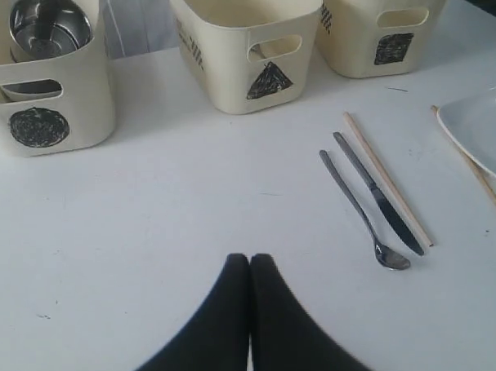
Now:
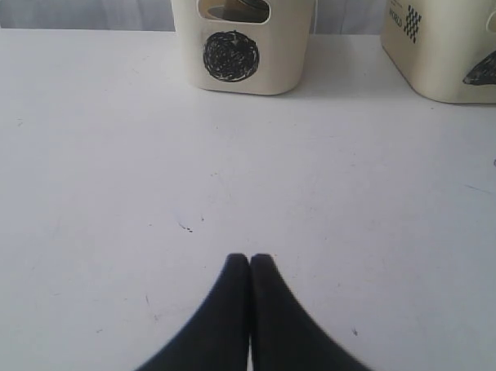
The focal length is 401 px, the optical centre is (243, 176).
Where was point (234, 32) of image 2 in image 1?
[33, 108]
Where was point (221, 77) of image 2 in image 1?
[37, 144]
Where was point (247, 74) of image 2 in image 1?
[61, 137]
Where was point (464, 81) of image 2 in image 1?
[247, 98]
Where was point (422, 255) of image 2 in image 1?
hidden
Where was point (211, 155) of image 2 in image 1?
[49, 230]
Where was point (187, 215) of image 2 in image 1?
[40, 303]
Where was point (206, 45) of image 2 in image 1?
[10, 124]
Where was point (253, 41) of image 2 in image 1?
[56, 111]
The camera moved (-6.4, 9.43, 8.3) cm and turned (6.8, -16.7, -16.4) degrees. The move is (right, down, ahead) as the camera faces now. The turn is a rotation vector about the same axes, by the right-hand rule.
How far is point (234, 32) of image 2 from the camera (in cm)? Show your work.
Same point in image 1: (33, 108)
Lens distortion: small
Without the rotation = (33, 108) rotated by (-6.8, 16.7, 16.4) degrees = (184, 125)
Parallax in y = 125 - 32 = 93 px
Pixels from centre = 125 - 176 = -51 px
Depth = (focal length × move down - pixels from centre × move ahead) / parallax = (401 × 9.43 - (-51) × 8.3) / 93 = (3781.43 - (-423.3)) / 93 = 4204.73 / 93 = 45.2 cm
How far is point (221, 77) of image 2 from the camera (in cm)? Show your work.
Same point in image 1: (37, 144)
Lens distortion: small
Without the rotation = (37, 144) rotated by (-6.8, 16.7, 16.4) degrees = (177, 157)
Parallax in y = 157 - 77 = 80 px
Pixels from centre = 157 - 176 = -19 px
Depth = (focal length × move down - pixels from centre × move ahead) / parallax = (401 × 9.43 - (-19) × 8.3) / 80 = (3781.43 - (-157.7)) / 80 = 3939.13 / 80 = 49.2 cm
